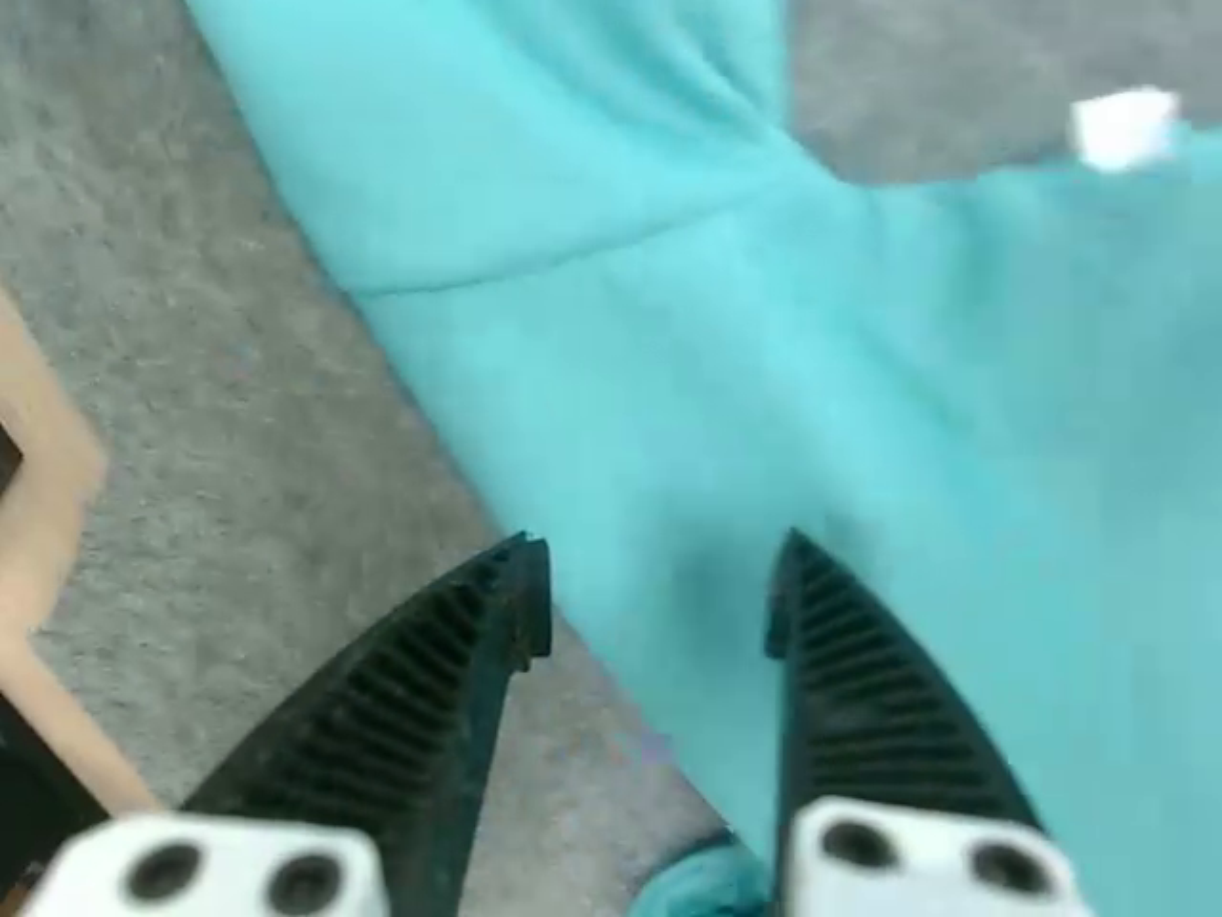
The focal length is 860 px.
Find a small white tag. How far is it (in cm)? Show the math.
Position in the image: (1127, 125)
Edge pixels: (1071, 143), (1178, 117)
Size in pixels = sqrt((1178 - 1071)^2 + (143 - 117)^2) = 110 px
Actual size: about 1.8 cm
Distance = focal length * actual size / size in pixels = 860 * 1.8 / 110 = 14.1 cm
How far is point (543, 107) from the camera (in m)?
0.146
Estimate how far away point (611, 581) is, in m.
0.188
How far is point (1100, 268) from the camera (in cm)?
15.6
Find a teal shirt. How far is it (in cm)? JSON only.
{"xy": [860, 344], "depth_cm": 16.5}
